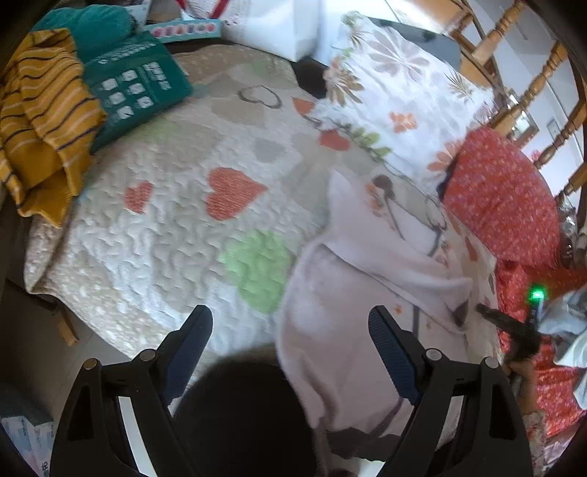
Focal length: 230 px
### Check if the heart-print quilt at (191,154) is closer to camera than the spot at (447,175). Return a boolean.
True

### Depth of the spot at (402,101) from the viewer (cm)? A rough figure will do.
43 cm

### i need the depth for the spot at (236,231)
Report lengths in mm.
265 mm

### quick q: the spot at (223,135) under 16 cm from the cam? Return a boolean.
False

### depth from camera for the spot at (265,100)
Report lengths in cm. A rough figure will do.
44 cm

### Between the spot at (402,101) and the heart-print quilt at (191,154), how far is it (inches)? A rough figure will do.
20 in

